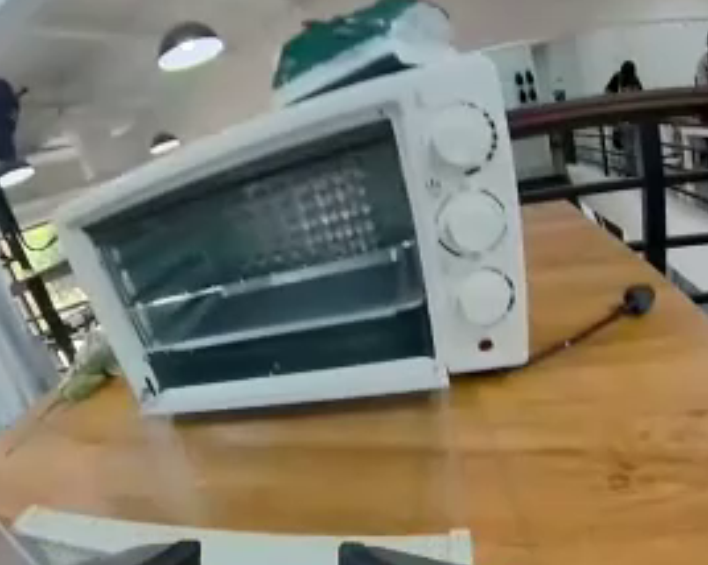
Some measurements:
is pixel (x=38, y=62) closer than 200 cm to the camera No.
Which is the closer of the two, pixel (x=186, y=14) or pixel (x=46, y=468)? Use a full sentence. From the camera's viewpoint, the closer of pixel (x=186, y=14) and pixel (x=46, y=468) is pixel (x=46, y=468).
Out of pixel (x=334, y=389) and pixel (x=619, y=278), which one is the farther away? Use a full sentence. Comparing pixel (x=334, y=389) with pixel (x=619, y=278), the object at greater depth is pixel (x=619, y=278).
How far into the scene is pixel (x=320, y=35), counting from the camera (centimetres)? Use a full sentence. In camera coordinates, pixel (x=320, y=35) has a depth of 34.9 cm.
